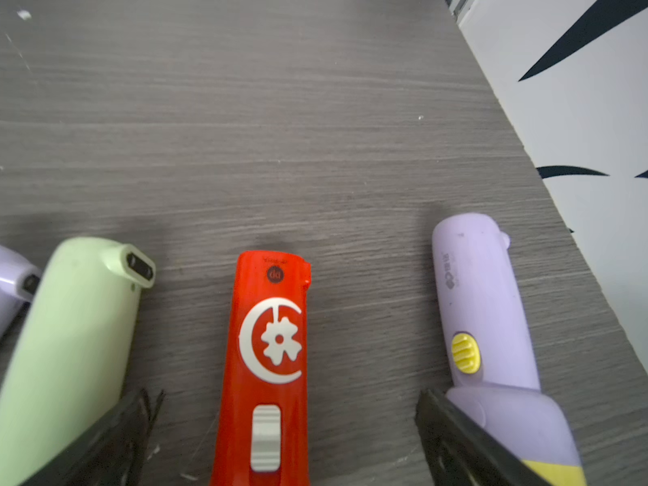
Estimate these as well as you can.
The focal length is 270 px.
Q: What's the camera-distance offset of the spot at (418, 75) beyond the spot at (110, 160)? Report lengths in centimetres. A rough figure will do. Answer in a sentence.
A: Depth difference is 12 cm.
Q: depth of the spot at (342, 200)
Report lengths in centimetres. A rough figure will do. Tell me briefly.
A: 18 cm, roughly.
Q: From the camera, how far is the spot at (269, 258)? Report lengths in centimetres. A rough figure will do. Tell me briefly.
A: 12 cm or so.
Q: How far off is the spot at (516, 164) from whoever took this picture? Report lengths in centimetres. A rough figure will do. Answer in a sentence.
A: The spot at (516, 164) sits about 25 cm away.
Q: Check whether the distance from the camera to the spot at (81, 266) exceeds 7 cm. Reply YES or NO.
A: YES
